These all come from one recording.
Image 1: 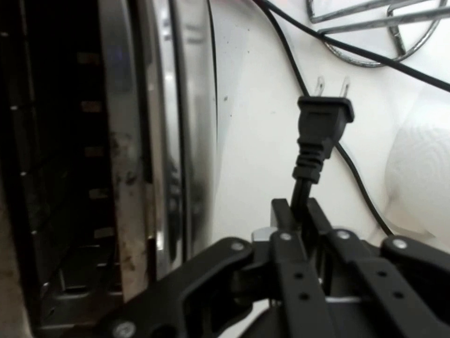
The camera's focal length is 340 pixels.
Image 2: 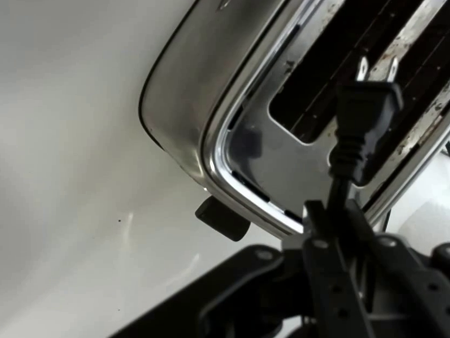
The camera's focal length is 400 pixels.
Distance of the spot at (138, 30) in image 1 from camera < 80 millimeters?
no

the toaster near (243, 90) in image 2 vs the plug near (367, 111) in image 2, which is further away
the toaster

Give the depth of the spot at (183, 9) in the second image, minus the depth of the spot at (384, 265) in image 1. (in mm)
274 millimeters

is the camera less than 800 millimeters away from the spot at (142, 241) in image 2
yes

